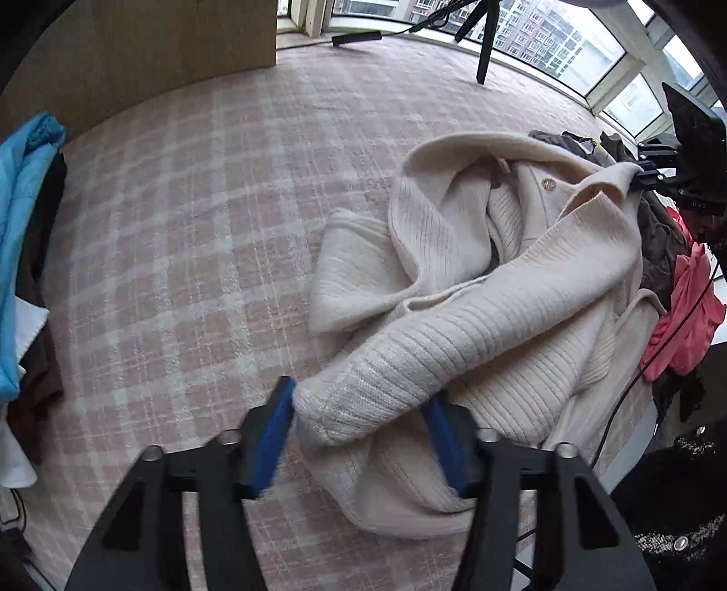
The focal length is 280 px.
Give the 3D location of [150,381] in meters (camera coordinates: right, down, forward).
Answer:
(-0.117, 0.042, 0.118)

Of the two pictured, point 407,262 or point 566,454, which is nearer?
point 566,454

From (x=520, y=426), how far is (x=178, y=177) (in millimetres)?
251

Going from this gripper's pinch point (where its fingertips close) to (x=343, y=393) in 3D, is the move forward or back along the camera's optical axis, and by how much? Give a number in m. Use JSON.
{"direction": "back", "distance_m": 0.037}

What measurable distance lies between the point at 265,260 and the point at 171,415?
103mm

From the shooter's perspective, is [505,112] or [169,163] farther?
[505,112]

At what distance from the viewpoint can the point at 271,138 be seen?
17.6cm

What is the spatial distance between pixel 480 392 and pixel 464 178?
0.14 m

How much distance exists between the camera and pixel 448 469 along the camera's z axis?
0.07m

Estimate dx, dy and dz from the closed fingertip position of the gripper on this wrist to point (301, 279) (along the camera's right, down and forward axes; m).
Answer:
(-0.033, -0.050, 0.021)

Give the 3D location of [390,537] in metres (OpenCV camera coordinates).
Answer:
(0.017, 0.133, 0.120)

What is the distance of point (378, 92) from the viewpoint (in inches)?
8.55

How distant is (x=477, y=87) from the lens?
0.27 metres

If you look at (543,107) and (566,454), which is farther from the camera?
(543,107)

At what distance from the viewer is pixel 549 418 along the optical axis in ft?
0.31

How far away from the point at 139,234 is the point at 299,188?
0.376ft

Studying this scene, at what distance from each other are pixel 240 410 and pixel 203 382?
0.03 m

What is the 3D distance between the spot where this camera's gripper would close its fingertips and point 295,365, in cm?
3.5

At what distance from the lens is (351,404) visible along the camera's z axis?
92 millimetres

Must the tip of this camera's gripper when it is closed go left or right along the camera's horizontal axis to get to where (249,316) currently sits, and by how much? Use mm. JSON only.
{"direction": "left", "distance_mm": 59}

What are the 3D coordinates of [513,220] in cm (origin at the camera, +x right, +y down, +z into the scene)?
(10.1, -5.7, 15.8)

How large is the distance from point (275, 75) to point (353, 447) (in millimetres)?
323

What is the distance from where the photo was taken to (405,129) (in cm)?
20.5

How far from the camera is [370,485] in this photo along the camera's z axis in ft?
0.36

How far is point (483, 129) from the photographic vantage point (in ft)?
0.77

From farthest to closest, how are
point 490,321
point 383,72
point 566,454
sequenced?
point 383,72
point 490,321
point 566,454

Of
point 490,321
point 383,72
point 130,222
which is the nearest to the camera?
point 490,321
